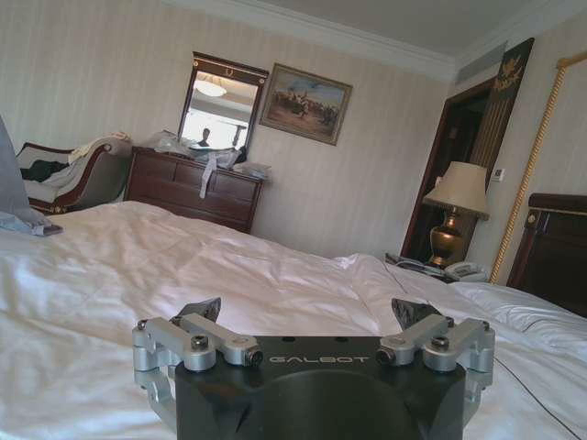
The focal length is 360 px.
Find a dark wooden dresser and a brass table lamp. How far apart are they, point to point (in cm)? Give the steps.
Dark wooden dresser: at (166, 181), depth ~ 317.9 cm
Brass table lamp: at (459, 192), depth ~ 230.9 cm
Difference in the image plane ~ 219.9 cm
Depth difference = 317.9 - 230.9 = 87.0 cm
Straight-line distance = sqrt(difference in the image plane**2 + depth difference**2) = sqrt(219.9**2 + 87.0**2) = 236.5 cm
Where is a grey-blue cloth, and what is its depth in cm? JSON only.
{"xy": [23, 222], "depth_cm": 92.0}
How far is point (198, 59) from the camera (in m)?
3.459
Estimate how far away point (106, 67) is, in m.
3.513
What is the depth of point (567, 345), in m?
1.130
